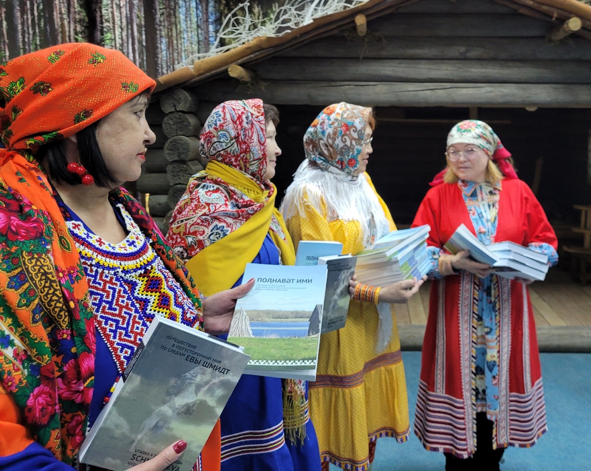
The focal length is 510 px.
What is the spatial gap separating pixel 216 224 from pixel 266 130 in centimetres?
50

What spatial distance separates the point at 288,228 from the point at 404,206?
618 centimetres

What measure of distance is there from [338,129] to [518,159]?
22.0ft

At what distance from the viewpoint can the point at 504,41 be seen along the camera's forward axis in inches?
171

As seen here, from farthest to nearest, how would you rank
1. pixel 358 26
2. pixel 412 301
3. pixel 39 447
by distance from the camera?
pixel 412 301 > pixel 358 26 > pixel 39 447

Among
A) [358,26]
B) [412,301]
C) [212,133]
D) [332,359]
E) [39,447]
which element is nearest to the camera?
[39,447]

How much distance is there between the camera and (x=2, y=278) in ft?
2.98

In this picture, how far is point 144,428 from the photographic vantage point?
1.08 meters

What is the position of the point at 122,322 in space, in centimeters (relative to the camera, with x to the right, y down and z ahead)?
(-40, 20, 118)

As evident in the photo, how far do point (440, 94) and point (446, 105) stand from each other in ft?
0.38

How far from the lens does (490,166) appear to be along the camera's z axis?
282 cm

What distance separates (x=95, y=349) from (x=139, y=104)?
1.94 ft

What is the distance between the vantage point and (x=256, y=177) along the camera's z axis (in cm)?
215

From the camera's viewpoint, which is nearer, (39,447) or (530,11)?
(39,447)

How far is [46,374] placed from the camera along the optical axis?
952 mm

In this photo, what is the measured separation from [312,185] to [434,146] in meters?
6.10

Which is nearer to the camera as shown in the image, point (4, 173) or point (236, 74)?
point (4, 173)

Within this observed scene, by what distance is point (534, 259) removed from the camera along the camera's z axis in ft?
8.53

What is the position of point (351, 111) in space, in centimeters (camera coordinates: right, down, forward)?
(29, -64, 262)

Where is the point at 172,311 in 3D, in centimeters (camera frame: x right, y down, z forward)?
(-32, 20, 133)

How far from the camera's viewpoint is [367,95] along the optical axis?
175 inches

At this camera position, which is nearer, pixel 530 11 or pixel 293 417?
pixel 293 417

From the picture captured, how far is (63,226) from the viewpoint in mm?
1076
